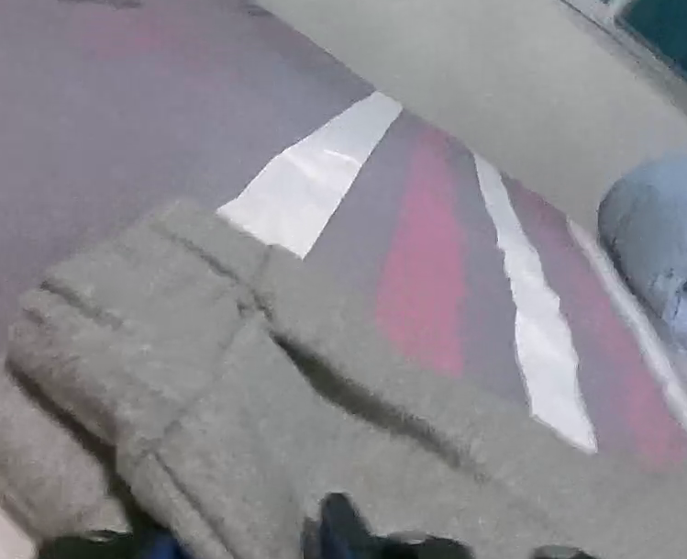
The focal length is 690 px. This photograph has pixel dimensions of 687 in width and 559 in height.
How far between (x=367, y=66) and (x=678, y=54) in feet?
2.771

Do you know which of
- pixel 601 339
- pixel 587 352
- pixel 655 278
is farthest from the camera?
pixel 655 278

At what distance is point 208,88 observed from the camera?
528mm

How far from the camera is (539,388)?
1.332 feet

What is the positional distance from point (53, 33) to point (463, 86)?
52.87 inches

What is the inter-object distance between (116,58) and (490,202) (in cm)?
52.4

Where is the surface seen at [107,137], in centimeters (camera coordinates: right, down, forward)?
(-12.1, -7.6, 33.8)

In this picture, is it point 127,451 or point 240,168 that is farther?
point 240,168

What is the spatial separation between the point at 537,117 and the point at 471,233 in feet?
3.801

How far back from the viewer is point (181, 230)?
210 mm

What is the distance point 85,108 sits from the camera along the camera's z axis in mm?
354

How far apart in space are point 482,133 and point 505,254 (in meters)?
1.116

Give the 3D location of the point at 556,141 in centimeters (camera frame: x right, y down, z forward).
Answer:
(54.6, -35.6, 167.4)

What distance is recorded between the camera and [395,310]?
1.211 ft

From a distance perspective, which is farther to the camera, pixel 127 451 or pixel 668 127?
pixel 668 127

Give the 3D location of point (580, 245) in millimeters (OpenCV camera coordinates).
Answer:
(374, -59, 1037)

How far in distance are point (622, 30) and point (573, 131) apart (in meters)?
0.311

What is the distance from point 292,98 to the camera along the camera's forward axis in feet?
2.212

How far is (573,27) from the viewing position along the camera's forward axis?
158.1 cm

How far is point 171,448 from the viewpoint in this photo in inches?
5.14

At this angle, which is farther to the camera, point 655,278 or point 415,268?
point 655,278

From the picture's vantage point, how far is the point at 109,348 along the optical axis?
0.141 meters

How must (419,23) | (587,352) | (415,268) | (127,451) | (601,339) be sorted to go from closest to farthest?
(127,451), (415,268), (587,352), (601,339), (419,23)
